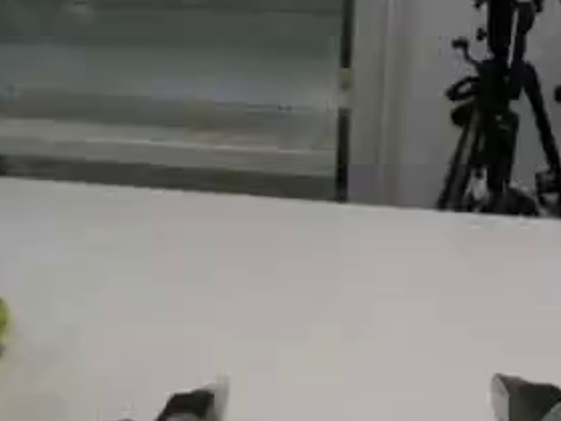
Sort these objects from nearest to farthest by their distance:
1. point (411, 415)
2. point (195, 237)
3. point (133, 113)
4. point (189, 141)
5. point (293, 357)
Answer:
point (411, 415), point (293, 357), point (195, 237), point (189, 141), point (133, 113)

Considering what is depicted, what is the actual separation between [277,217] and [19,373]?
293 mm

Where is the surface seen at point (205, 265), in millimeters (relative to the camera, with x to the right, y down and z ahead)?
(-56, 43, 514)

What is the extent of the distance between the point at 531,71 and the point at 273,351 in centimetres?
93.6

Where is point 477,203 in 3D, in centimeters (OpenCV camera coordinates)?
(34.5, -1.2, 113.3)

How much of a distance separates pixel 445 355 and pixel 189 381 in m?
0.15

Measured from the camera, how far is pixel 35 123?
133.8 cm

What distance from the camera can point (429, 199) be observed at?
156.9 cm

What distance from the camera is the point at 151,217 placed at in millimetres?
624

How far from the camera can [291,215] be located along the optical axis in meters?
0.62

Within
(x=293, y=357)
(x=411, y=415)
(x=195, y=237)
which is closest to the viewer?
(x=411, y=415)

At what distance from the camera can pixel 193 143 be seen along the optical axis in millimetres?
1164

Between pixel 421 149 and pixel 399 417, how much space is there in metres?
1.27

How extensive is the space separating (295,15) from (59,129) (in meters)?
0.52

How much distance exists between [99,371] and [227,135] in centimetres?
91.6

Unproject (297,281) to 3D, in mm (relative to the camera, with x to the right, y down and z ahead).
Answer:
(13, 52, 483)

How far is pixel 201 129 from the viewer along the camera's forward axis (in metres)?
1.30

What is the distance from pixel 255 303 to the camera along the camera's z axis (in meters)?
0.45

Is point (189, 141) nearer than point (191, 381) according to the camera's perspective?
No

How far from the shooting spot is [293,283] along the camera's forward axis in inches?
18.88

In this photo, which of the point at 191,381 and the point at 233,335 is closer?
the point at 191,381

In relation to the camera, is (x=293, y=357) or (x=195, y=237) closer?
(x=293, y=357)

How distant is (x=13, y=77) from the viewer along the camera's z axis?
1.61 meters
